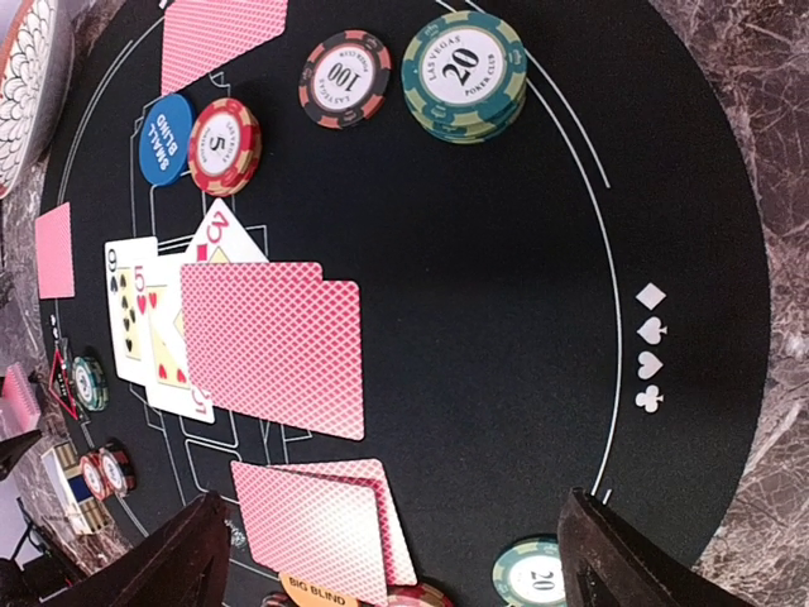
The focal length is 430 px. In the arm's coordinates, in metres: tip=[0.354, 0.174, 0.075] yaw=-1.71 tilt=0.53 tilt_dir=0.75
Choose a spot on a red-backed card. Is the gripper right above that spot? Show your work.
Red-backed card: at (312, 527)
Spot straight below the gripper: (465, 432)
Gap right in the image: about -0.069 m
Gap up in the image: about -0.063 m
Image right, in the arm's axes = (cos(yaw), sin(yaw)) = (cos(-1.71), sin(-1.71)) = (-0.139, -0.990)
Image up, in the arm's axes = (-sin(yaw), cos(yaw)) = (0.990, -0.139)
Move = gap right * image right + gap up * image up = -0.069 * (-0.139, -0.990) + (-0.063) * (0.990, -0.139) = (-0.053, 0.077) m
Target = tip + move = (0.354, 0.174) + (-0.053, 0.077) = (0.301, 0.251) m
Distance to move = sqrt((-0.053)^2 + 0.077^2) = 0.093 m
Lined up (within 0.02 m)? 0.093 >= 0.02, so no
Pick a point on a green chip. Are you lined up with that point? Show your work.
Green chip: at (464, 66)
Spot straight below the gripper: (465, 432)
Gap right in the image: about 0.003 m
Gap up in the image: about 0.120 m
Image right, in the arm's axes = (cos(yaw), sin(yaw)) = (cos(-1.71), sin(-1.71)) = (-0.139, -0.990)
Image up, in the arm's axes = (-sin(yaw), cos(yaw)) = (0.990, -0.139)
Move = gap right * image right + gap up * image up = 0.003 * (-0.139, -0.990) + 0.120 * (0.990, -0.139) = (0.118, -0.020) m
Target = tip + move = (0.354, 0.174) + (0.118, -0.020) = (0.472, 0.154) m
Distance to move = sqrt(0.118^2 + (-0.020)^2) = 0.120 m
Lined up (within 0.02 m)? 0.120 >= 0.02, so no
